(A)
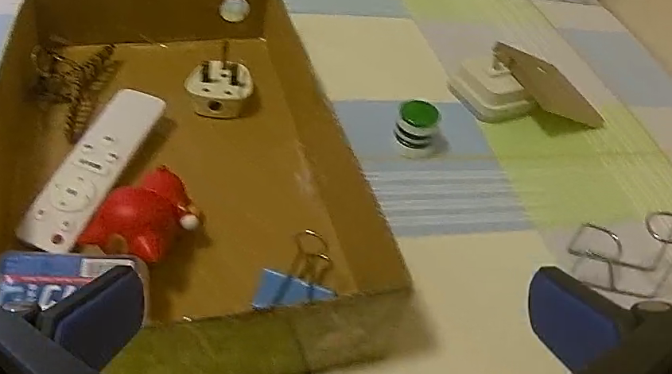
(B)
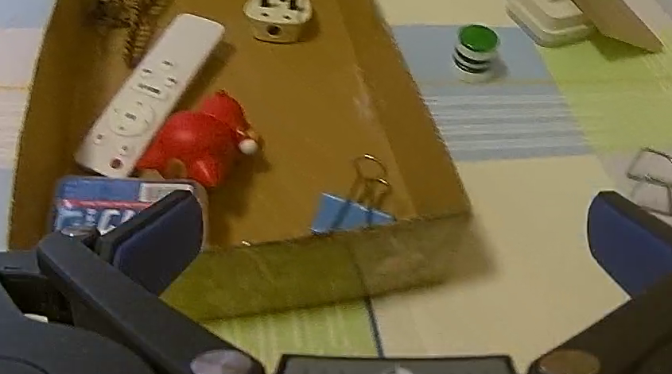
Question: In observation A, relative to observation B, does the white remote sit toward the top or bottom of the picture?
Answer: bottom

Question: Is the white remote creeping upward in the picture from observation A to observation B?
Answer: yes

